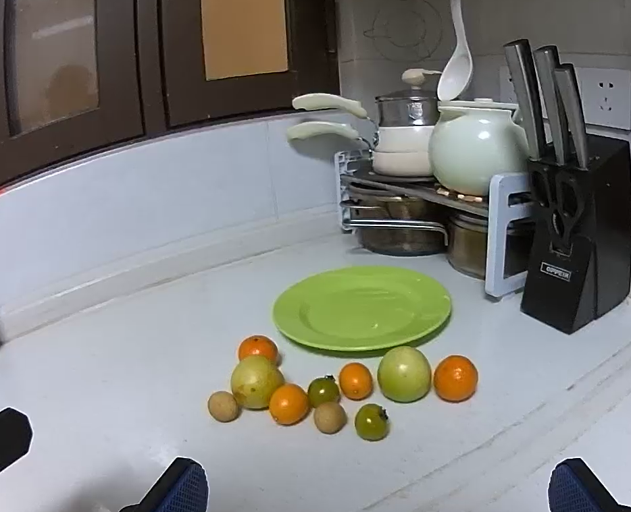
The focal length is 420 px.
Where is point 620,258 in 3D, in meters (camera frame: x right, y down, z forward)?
(0.380, -0.014, 0.425)

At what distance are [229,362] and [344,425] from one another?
0.567 ft

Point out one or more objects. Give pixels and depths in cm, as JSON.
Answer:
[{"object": "black knife block", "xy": [575, 251], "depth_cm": 40.2}, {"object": "empty green plate", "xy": [363, 308], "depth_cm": 52.7}]

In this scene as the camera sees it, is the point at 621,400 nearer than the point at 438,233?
Yes

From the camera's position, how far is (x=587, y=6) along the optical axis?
44.0 cm

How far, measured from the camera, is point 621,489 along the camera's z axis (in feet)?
0.692

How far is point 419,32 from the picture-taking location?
2.259 feet

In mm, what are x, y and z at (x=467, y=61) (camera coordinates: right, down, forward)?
(222, -317, 576)

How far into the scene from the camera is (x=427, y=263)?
2.170 feet

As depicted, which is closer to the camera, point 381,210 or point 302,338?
point 302,338

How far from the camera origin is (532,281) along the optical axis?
0.460m

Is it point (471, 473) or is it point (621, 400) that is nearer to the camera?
point (471, 473)

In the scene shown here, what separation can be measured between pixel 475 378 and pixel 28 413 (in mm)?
510

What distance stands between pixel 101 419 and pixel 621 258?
0.645 metres

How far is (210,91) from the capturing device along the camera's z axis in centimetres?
74.5

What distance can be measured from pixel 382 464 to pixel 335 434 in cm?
5.3

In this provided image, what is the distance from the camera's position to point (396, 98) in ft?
2.152

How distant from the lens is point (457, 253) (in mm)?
609
